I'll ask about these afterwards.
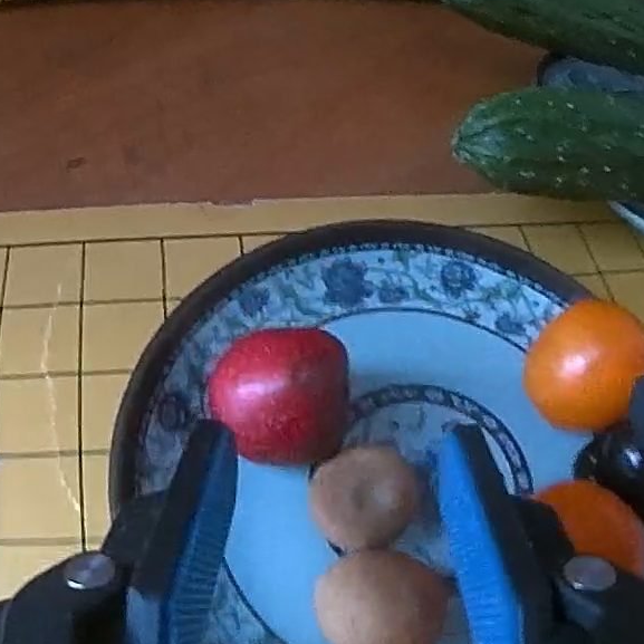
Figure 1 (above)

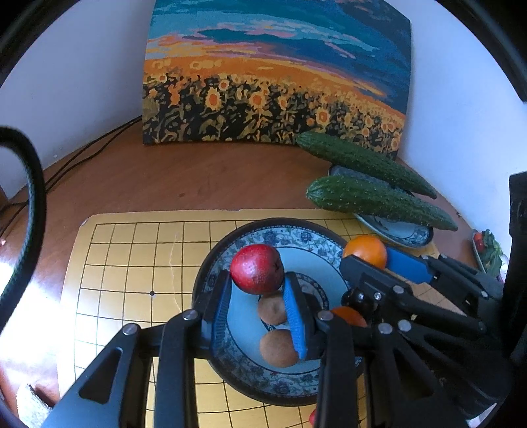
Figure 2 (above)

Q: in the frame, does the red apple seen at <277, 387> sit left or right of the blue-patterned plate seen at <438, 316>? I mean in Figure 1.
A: Left.
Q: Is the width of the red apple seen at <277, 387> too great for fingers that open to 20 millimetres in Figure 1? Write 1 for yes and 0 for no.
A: 1
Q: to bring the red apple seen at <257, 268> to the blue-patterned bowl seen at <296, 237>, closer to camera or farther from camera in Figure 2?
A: Farther.
